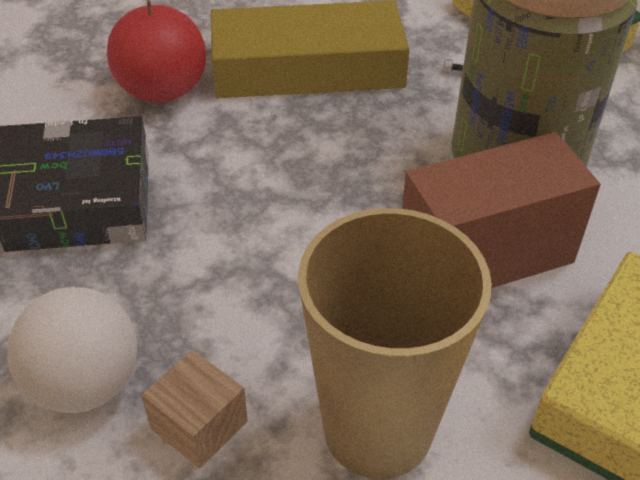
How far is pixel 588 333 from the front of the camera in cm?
39.8

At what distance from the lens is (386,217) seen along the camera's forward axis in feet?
1.13

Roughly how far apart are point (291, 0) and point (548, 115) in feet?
0.87

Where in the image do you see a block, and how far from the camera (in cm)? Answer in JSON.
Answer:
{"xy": [195, 408], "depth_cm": 37.6}

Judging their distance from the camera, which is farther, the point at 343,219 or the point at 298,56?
the point at 298,56

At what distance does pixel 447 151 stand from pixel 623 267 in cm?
14.5

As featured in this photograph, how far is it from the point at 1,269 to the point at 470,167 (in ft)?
0.83

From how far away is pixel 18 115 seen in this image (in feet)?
1.82

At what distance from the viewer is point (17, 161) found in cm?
48.1

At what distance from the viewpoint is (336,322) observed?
372 millimetres

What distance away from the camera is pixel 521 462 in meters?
0.39

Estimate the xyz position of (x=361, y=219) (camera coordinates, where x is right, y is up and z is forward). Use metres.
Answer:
(0.016, 0.008, 0.343)

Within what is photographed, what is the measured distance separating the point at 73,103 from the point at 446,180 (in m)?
0.27

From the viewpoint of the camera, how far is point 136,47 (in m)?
0.52

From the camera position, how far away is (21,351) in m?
0.37

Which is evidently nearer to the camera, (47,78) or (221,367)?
(221,367)

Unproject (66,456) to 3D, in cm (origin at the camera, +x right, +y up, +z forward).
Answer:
(-11.4, -9.7, 39.1)

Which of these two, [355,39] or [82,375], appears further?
[355,39]
